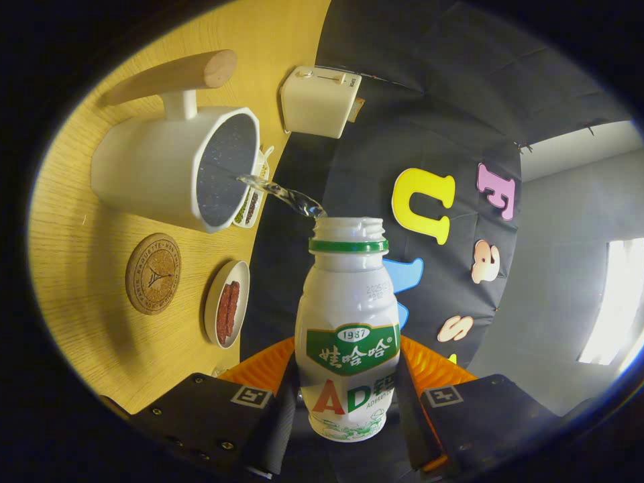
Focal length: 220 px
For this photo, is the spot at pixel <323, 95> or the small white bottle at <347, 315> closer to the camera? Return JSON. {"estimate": "small white bottle at <347, 315>"}
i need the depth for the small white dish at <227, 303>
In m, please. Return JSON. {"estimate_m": 0.348}
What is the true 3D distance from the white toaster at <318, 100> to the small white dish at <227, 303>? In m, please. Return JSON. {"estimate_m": 0.471}
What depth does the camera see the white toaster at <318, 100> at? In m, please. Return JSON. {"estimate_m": 0.357}
